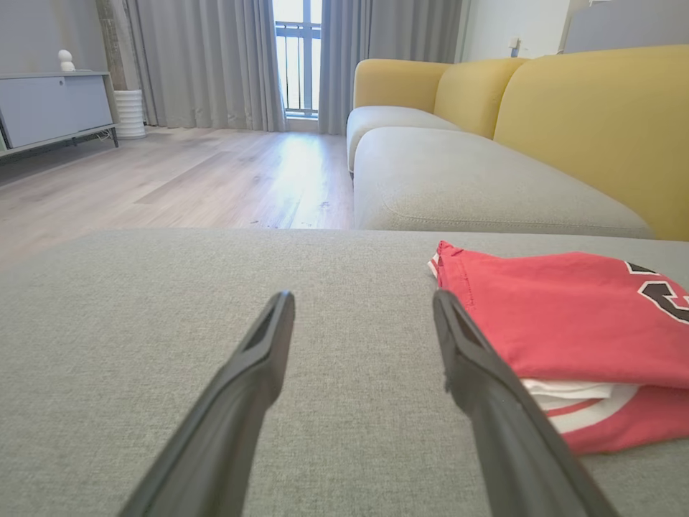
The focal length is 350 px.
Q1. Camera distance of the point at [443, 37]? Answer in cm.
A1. about 322.9 cm

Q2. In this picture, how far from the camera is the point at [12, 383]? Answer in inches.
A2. about 8.4 in

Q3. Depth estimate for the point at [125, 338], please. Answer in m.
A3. about 0.248 m

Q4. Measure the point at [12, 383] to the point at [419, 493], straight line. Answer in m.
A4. about 0.250 m

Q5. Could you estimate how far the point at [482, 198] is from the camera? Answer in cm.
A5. about 65.9 cm

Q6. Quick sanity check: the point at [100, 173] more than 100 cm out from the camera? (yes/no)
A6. yes

